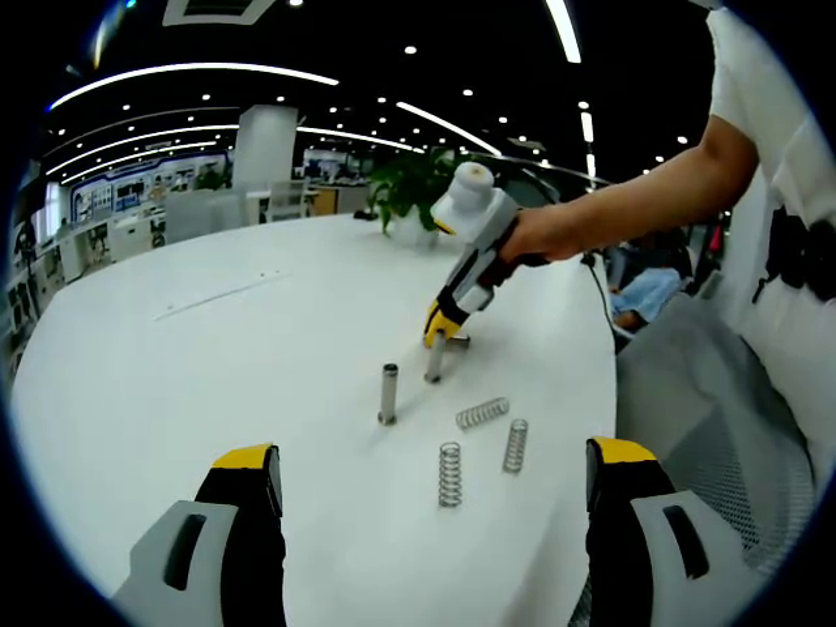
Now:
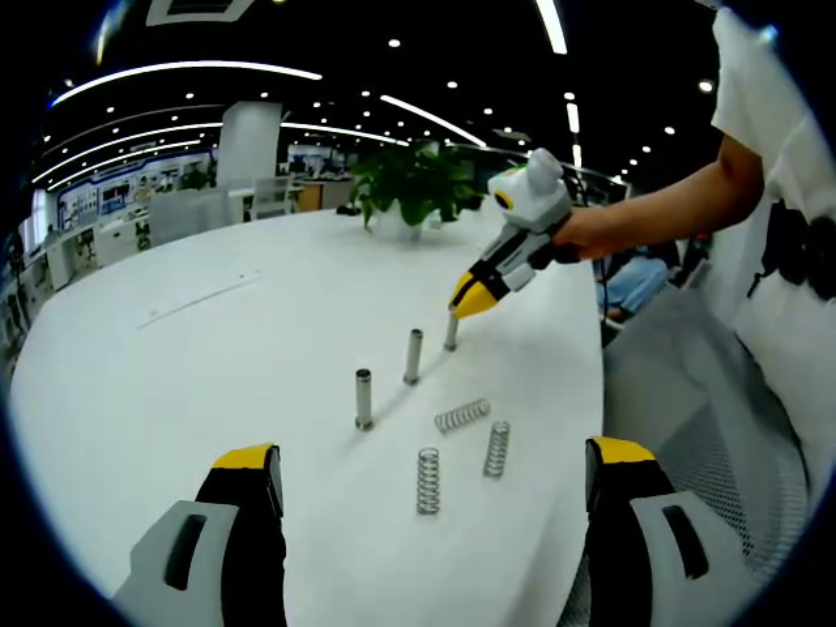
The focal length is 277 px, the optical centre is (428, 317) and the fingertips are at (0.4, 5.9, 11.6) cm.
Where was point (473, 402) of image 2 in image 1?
[493, 401]
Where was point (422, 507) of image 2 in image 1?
[444, 500]
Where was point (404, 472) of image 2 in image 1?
[424, 466]
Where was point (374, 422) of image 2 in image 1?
[396, 417]
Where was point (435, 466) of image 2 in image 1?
[457, 460]
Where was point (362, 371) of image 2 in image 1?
[389, 365]
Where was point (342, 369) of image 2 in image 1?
[359, 366]
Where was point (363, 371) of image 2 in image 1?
[391, 366]
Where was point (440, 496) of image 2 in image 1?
[462, 489]
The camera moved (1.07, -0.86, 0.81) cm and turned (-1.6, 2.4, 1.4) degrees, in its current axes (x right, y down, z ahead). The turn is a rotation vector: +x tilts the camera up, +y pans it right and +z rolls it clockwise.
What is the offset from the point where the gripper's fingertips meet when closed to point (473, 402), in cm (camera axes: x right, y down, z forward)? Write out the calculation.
Same point in image 1: (493, 401)
Lens distortion: small
With the camera's turn undone = (493, 401) rotated by (1.6, -2.4, -1.4) degrees = (482, 390)
Shift in y = 390 - 402 = -12 px
Pixels from centre = 390 - 317 = 73 px
Depth = (focal length × move down - pixels from centre × move ahead) / shift = (277 × (-0.86) - 73 × 0.81) / (-12) = (-238.22 - 59.13) / (-12) = -297.35 / (-12) = 24.8 cm
Right of the camera ≈ 4.2 cm
Down from the camera ≈ 7.9 cm
From the fingertips = (right, down, depth) - fingertips = (4.2, 7.9, 24.8) - (0.4, 5.9, 11.6) = (3.8, 2.0, 13.2) cm
Would the fingertips close on that exact spot? no
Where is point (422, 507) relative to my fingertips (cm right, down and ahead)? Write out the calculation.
Same point in image 1: (444, 500)
Lens distortion: too large to triangulate
Depth by eye ≈ 16.3 cm
Right of the camera ≈ -0.4 cm
Down from the camera ≈ 13.4 cm
From the fingertips = (right, down, depth) - fingertips = (-0.4, 13.4, 16.3) - (0.4, 5.9, 11.6) = (-0.8, 7.5, 4.7) cm
Would the fingertips close on that exact spot? no
